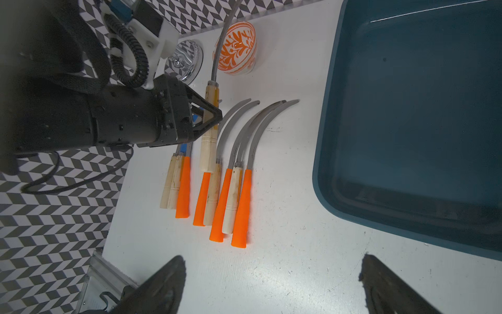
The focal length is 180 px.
Input: Relative to where the hand is now, is the blue tray at [408, 161] left or right?
a. left
b. right
Output: b.
Input: How far does the hand need to go straight ahead to be even with the blue tray at [408, 161]?
a. 325 mm
b. 166 mm
Output: b.
